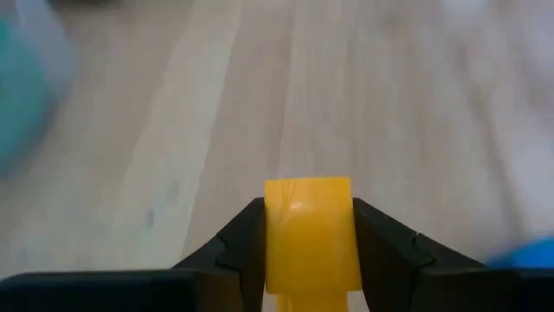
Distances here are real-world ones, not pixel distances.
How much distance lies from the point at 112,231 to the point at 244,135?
94 mm

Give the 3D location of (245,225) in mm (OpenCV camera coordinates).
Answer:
(-10, 19, 81)

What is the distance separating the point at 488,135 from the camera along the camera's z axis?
7.52 inches

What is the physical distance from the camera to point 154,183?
6.61 inches

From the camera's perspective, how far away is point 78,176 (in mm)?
168

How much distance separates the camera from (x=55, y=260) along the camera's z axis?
0.479ft

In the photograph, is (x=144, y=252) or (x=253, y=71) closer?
(x=144, y=252)

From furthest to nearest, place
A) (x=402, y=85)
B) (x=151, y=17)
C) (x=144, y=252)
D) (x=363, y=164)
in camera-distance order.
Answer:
(x=151, y=17)
(x=402, y=85)
(x=363, y=164)
(x=144, y=252)

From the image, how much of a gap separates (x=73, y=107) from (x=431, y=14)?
302 mm

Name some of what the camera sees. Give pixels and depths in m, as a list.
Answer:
- yellow brick [309, 227]: 0.092 m

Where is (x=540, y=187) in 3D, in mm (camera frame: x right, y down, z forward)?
(163, 18, 174)

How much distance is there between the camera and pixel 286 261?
90 millimetres

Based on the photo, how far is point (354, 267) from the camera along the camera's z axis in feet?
0.289

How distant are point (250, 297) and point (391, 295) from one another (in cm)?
3.6

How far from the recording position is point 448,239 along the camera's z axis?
0.157 m

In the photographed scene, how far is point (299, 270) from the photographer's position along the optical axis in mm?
89

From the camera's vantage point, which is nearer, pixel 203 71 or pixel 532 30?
pixel 203 71

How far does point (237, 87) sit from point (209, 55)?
41 millimetres
